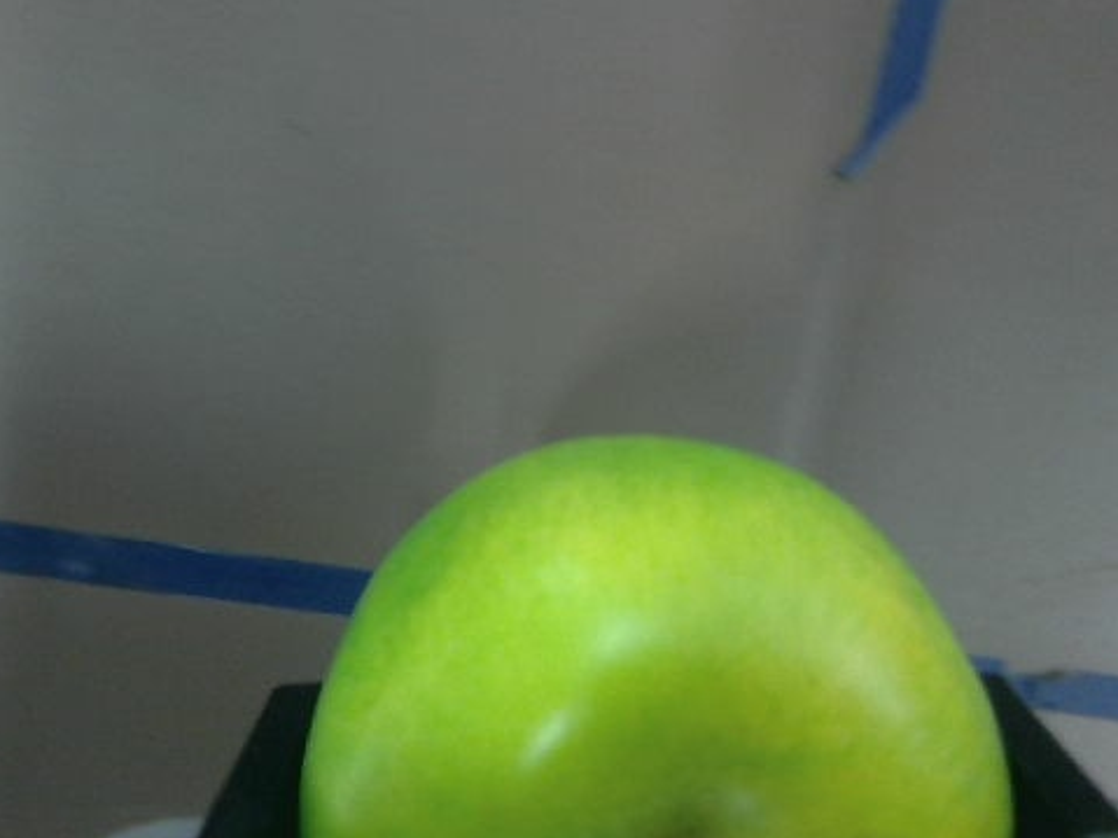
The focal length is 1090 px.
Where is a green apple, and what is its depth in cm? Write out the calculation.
Position in the image: (643, 657)
Edge pixels: (337, 657), (965, 657)
Span in pixels = 965 - 337 = 628 px
True span ≈ 8.1 cm
Depth = focal length · true span / span in pixels = 1090 · 8.1 / 628 = 14.1 cm
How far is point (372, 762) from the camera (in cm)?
12.9
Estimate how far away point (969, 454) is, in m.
0.226
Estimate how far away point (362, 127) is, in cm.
20.0
